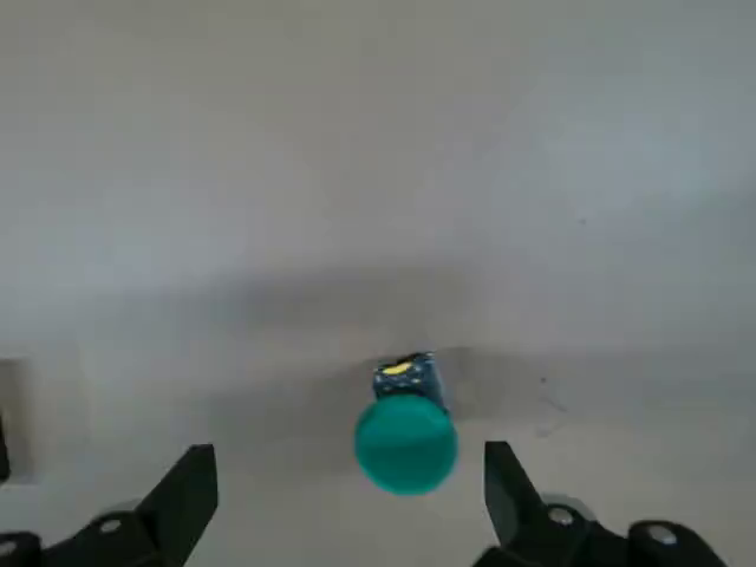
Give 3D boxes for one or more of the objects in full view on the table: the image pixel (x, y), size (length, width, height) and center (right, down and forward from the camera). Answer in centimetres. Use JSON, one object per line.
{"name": "bottle with teal cap", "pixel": [405, 441], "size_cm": [3.8, 3.7, 7.5], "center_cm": [1.5, 5.6, 20.5]}

